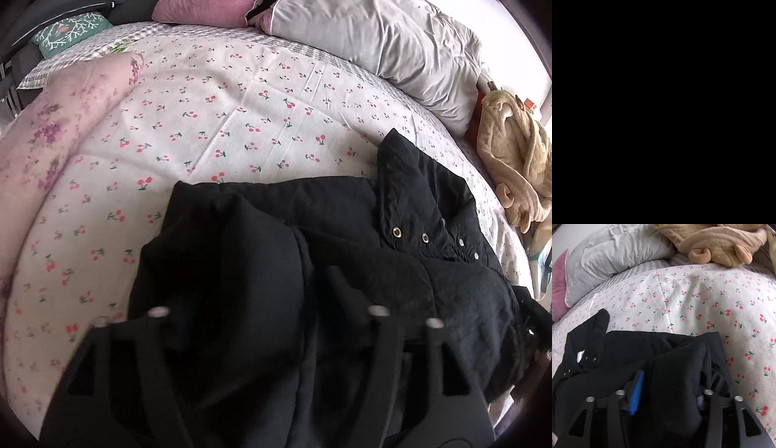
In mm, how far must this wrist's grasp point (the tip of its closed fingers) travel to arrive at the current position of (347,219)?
79

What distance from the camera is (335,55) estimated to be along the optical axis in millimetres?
427

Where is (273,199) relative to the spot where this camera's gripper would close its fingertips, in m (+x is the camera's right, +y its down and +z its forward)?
(0.004, -0.050, 0.028)

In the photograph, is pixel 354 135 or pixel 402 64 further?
pixel 402 64

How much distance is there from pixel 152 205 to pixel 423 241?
0.816 ft

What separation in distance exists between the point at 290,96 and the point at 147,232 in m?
0.23

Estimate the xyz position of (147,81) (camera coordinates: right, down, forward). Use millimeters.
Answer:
(-180, -204, 226)

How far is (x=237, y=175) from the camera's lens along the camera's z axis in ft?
0.58

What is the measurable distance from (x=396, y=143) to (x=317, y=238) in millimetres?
175

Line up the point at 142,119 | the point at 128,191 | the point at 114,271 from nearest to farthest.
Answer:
the point at 114,271 → the point at 128,191 → the point at 142,119

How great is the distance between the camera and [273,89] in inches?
9.40

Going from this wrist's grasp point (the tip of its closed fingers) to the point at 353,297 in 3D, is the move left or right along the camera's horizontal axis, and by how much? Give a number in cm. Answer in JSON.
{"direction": "right", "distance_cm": 3.4}

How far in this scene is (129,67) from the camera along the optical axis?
18.7 cm

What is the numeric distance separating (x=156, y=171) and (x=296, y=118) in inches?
6.51

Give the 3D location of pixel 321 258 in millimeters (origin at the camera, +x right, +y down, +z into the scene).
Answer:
(34, 25, 130)

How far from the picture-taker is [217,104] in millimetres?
215

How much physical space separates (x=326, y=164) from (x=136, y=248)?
187 mm

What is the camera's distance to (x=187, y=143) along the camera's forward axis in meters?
0.18

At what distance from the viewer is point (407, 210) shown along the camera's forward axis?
178mm

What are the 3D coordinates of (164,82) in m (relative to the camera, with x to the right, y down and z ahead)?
(-0.146, -0.192, 0.225)

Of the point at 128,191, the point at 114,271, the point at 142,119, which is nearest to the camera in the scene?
the point at 114,271

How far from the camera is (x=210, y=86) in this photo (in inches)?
8.89

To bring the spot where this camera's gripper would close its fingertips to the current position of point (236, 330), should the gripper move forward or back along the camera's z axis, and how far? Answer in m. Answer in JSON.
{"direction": "back", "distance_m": 0.064}

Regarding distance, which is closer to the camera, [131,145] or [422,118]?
[131,145]

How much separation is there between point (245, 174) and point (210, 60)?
8.36 inches

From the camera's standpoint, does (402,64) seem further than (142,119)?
Yes

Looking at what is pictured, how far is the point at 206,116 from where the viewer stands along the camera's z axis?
20.4 cm
